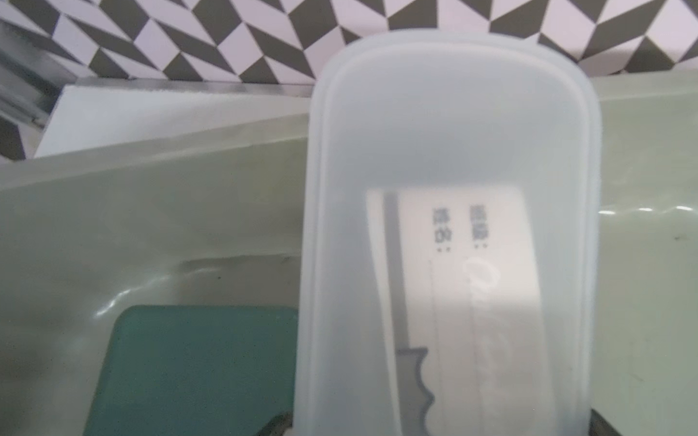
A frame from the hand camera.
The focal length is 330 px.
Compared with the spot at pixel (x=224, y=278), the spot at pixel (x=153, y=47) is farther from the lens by 5.4 cm.
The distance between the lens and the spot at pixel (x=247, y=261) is 17.3 cm.
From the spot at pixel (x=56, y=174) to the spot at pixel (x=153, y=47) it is 12.3 cm.
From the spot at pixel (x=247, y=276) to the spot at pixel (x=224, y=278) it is 1.1 cm.
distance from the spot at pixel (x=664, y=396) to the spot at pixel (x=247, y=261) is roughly 19.4 cm
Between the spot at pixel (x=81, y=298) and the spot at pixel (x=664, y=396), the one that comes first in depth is the spot at pixel (x=664, y=396).
